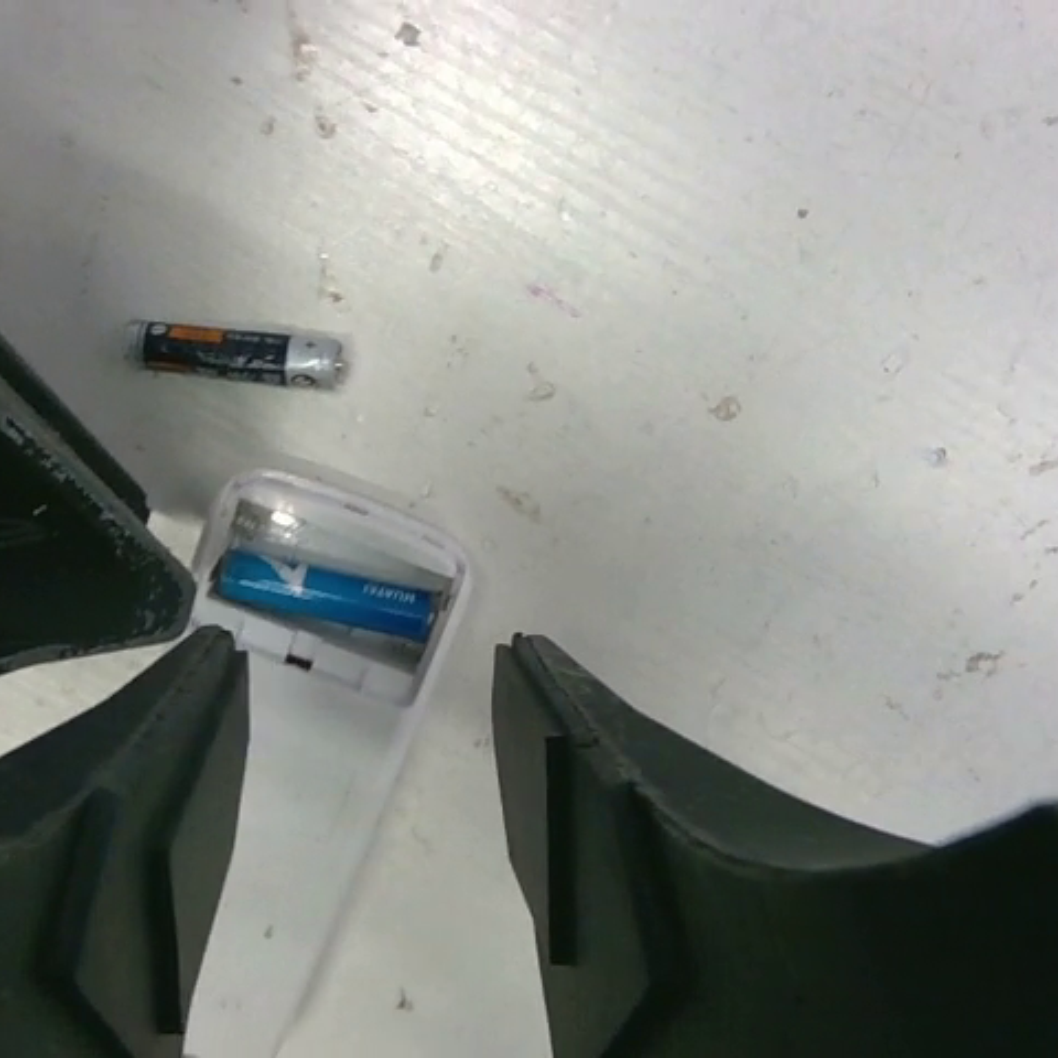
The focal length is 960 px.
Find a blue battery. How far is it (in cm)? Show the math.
Pixel: (281, 585)
Opposite edges: (217, 572), (432, 618)
Apparent size = √((432 − 217)² + (618 − 572)²) = 220 px
True size ≈ 4.5 cm
Distance = focal length × true size / apparent size = 960 × 4.5 / 220 = 19.6 cm
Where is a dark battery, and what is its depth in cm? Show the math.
Pixel: (281, 358)
Opposite edges: (131, 346), (342, 363)
Apparent size = √((342 − 131)² + (363 − 346)²) = 212 px
True size ≈ 4.1 cm
Distance = focal length × true size / apparent size = 960 × 4.1 / 212 = 18.6 cm
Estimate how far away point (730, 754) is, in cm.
20.8
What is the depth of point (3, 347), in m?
0.159
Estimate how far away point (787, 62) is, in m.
0.175
